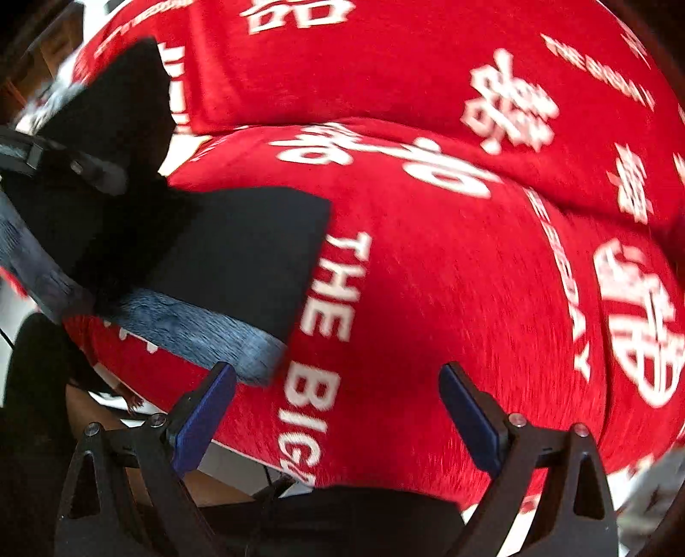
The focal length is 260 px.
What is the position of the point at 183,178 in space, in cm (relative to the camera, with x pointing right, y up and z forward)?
(-26.7, 20.0, 37.7)

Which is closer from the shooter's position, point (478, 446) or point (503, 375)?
point (478, 446)

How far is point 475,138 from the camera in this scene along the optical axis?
37.3 cm

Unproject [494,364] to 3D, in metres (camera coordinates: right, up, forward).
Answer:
(0.136, -0.062, 0.191)

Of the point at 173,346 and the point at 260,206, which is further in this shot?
the point at 260,206

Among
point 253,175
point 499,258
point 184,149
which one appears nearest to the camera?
point 499,258

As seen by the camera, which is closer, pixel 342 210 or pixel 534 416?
pixel 534 416

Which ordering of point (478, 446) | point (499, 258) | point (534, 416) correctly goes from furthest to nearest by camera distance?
point (499, 258) > point (534, 416) > point (478, 446)

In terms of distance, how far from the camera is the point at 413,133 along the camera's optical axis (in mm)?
390

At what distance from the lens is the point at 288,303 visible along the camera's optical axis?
0.689ft

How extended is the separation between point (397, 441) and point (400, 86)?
0.505m

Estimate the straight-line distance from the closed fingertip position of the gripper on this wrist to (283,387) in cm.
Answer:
9.2

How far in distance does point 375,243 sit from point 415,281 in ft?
0.185

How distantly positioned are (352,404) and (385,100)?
472 mm

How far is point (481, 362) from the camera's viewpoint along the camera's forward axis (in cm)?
19.3

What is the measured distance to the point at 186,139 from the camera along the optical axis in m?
0.508

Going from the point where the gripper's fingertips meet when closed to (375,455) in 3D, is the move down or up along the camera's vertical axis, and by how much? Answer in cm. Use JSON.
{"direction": "down", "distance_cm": 8.7}

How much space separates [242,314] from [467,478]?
0.726 feet

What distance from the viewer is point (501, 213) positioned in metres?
0.289

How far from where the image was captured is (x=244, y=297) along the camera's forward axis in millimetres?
198

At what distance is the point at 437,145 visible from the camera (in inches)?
14.76

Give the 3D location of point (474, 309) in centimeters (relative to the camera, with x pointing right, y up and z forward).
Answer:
(12.5, -1.6, 21.6)

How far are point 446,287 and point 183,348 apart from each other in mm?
238

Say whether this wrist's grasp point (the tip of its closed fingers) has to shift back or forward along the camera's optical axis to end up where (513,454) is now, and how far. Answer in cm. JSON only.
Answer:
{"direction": "back", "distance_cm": 7.9}

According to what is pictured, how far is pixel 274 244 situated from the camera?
23.0 cm

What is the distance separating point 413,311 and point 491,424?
15.7cm

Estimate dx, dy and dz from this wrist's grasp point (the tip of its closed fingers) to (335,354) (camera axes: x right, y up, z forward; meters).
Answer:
(-0.001, -0.014, 0.078)
